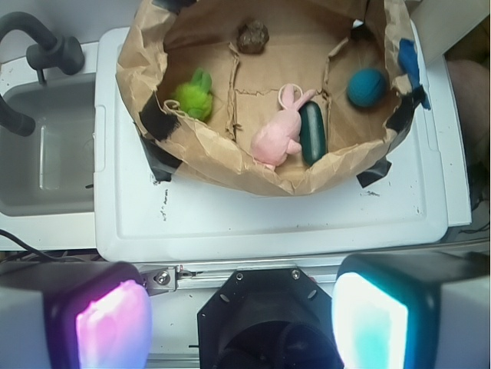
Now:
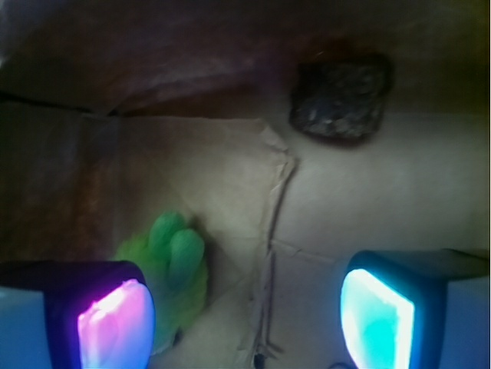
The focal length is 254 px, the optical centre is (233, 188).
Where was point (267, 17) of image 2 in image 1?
[229, 12]
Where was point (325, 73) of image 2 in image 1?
[247, 27]
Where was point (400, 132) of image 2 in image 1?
[273, 51]
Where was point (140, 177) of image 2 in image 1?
[177, 72]
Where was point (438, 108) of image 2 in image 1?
[284, 43]
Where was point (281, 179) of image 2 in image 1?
[235, 67]
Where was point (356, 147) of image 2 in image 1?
[259, 56]
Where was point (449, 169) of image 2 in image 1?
[289, 60]
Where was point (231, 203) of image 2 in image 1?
[217, 77]
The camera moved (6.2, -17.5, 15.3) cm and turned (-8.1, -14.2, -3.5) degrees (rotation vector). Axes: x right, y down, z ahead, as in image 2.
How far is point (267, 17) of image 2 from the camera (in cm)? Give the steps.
Match in image 1: (229, 12)
Lens distortion: too large to triangulate
Estimated depth ≈ 8.2 cm
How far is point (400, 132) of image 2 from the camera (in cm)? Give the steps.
Match in image 1: (273, 51)
Lens distortion: too large to triangulate
Estimated depth ≈ 9.5 cm
